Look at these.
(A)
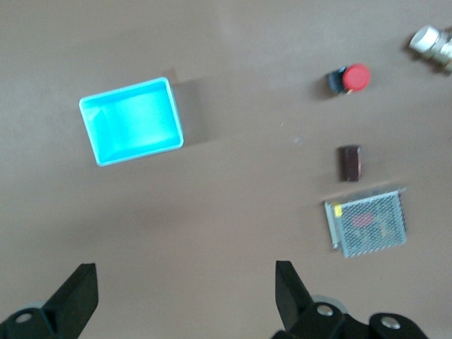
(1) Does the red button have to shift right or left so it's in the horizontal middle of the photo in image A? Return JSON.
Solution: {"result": "left"}
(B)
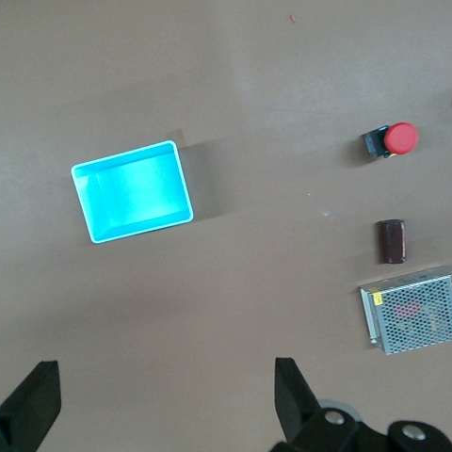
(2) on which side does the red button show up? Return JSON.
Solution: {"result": "right"}
